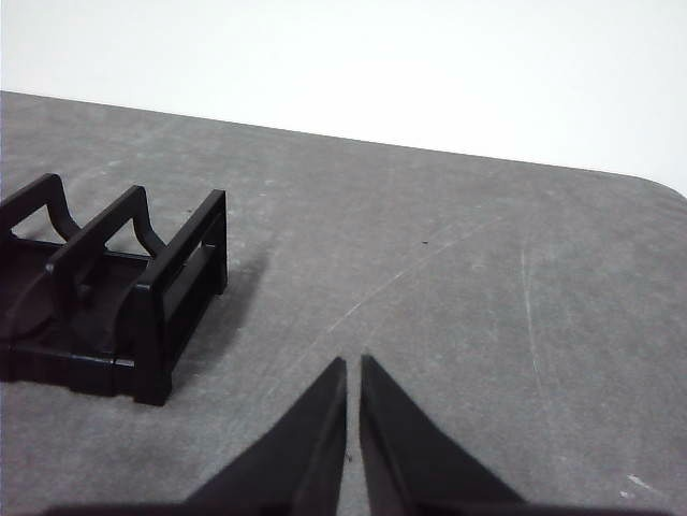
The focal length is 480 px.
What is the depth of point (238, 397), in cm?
27.6
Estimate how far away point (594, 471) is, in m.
0.26
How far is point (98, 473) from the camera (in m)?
0.23
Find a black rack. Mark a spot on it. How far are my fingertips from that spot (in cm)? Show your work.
Where the fingertips would meet: pixel (355, 372), depth ≈ 12.3 cm
Black rack: pixel (99, 321), depth ≈ 28.8 cm
Forward = object depth - fingertip depth = 28.8 - 12.3 = 16.5 cm
Right of the fingertips ≈ -15.1 cm
Down from the fingertips ≈ 0.9 cm
Distance = sqrt(forward^2 + right^2 + down^2) = sqrt(16.5^2 + (-15.1)^2 + 0.9^2) = 22.4 cm
